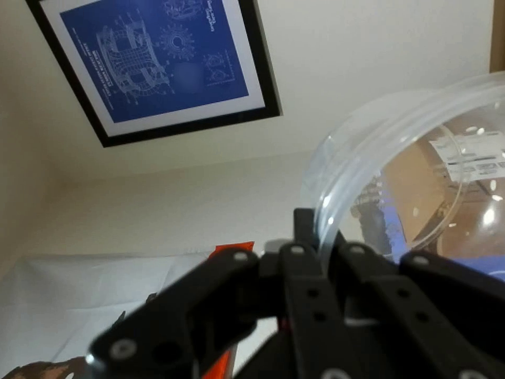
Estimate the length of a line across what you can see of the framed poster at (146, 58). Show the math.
Real size ≈ 75.3 cm
Endpoints: (64, 73), (262, 38)
Apparent size = √((262 − 64)² + (73 − 38)²) = 201 px
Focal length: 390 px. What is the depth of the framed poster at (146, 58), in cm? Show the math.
Depth = focal length × real size / apparent size = 390 × 75.3 / 201 = 146.1 cm
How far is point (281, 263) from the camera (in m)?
0.121
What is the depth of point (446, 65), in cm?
123.1
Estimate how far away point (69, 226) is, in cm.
144.0
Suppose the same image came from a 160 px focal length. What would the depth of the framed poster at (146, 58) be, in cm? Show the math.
Depth = focal length × real size / apparent size = 160 × 75.3 / 201 = 59.9 cm
